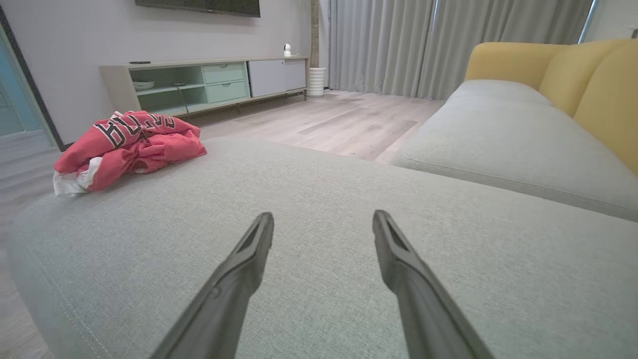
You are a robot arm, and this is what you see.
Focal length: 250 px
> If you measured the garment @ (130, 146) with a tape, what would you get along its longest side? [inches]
9.5 inches
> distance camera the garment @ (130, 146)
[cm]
41.3 centimetres
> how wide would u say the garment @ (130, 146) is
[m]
0.097 metres
